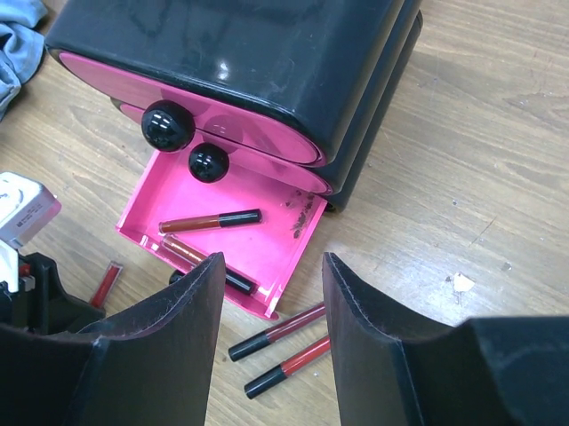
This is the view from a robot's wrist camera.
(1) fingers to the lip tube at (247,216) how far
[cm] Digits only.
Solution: 17.5
